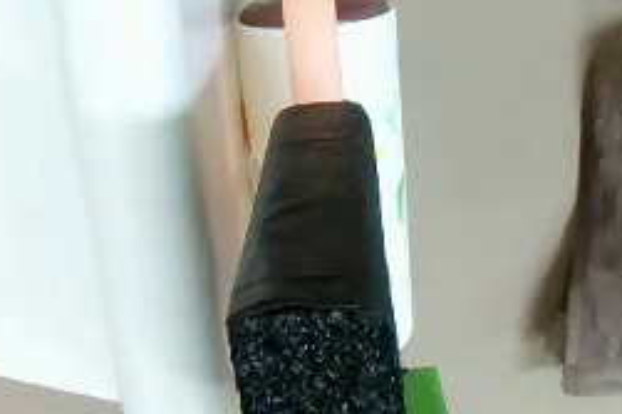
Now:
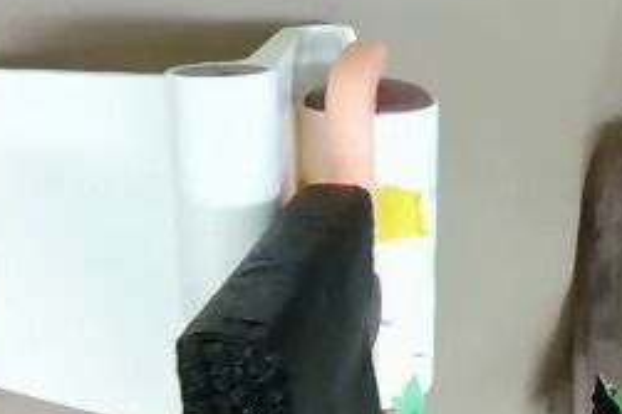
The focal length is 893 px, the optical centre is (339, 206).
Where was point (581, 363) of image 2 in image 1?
[576, 294]
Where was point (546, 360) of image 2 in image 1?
[543, 292]
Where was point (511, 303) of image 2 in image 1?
[504, 231]
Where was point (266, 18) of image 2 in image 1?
out of view
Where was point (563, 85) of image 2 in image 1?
out of view
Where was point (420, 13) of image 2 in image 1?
out of view
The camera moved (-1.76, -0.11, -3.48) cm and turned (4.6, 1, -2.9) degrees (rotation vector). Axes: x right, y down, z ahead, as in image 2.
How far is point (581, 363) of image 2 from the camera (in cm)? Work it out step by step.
Match in image 1: (576, 294)
Lens distortion: too large to triangulate
Depth ≈ 42.1 cm
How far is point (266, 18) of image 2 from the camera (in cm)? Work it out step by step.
Match in image 1: out of view, so can't triangulate
Depth ≈ 30.1 cm
